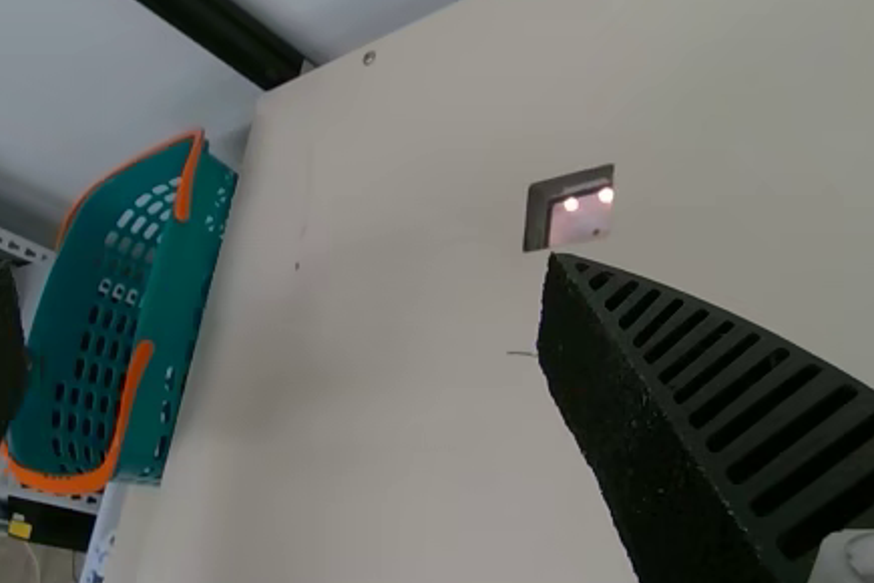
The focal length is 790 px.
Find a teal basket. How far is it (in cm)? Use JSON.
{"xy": [121, 306], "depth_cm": 97.1}
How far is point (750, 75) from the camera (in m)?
0.44
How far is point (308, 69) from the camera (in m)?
0.83
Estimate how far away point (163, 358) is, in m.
0.73
